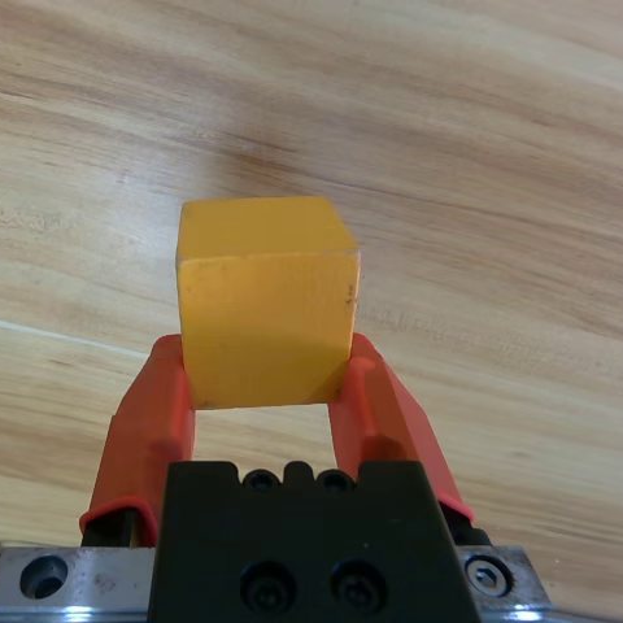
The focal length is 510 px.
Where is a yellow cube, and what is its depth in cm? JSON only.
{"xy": [268, 266], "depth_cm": 11.1}
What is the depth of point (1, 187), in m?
0.20
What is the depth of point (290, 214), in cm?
12.8
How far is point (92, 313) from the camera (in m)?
0.23
